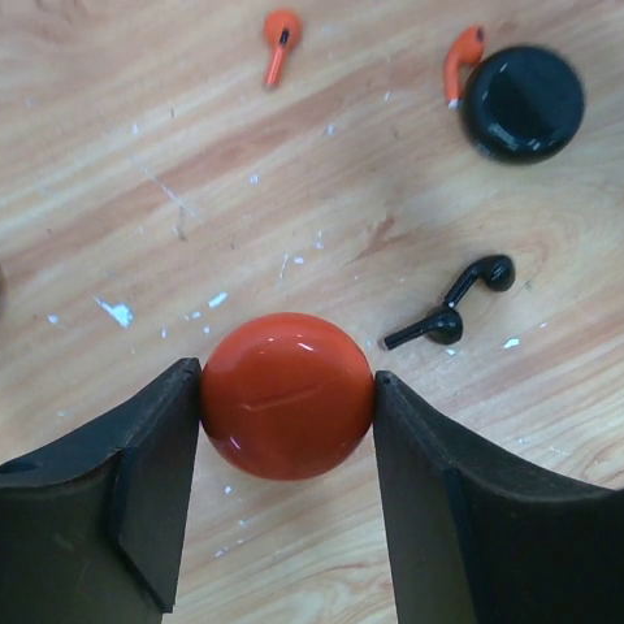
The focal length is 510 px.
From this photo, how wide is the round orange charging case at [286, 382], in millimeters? 46mm
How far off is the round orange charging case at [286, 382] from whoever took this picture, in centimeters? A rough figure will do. 13cm
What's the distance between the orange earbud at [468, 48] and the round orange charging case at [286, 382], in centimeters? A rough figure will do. 17cm
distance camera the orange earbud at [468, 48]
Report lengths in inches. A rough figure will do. 8in
